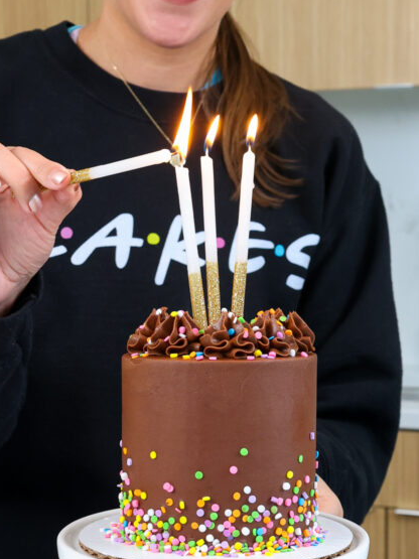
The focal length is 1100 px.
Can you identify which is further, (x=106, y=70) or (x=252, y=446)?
(x=106, y=70)

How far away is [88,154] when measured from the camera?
3.88 feet

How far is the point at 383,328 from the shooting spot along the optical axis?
123cm

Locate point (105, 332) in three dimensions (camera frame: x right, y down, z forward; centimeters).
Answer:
(-11, 6, 114)

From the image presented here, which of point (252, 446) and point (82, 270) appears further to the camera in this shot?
point (82, 270)

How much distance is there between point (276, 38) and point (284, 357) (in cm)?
184

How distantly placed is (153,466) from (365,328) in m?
0.52

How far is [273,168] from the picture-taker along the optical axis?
4.03 feet

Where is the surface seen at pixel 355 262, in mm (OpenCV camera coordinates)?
(165, -20, 1256)

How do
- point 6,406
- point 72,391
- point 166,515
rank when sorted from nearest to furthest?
point 166,515 → point 6,406 → point 72,391

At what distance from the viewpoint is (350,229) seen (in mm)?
1247

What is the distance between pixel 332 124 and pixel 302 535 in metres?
0.66

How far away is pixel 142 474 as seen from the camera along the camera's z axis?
76cm

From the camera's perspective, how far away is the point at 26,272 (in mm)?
842

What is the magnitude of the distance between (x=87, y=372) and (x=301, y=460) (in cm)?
42

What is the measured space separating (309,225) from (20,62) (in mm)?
369

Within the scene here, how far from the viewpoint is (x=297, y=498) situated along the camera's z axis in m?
0.76

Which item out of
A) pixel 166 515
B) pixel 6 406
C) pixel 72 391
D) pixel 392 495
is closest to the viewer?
pixel 166 515

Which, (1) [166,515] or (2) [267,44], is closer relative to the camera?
(1) [166,515]

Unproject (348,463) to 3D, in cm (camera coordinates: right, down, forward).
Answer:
(13, 18, 107)

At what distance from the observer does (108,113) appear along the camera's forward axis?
3.95 ft

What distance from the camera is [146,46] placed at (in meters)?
1.21

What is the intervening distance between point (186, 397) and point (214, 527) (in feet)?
0.28
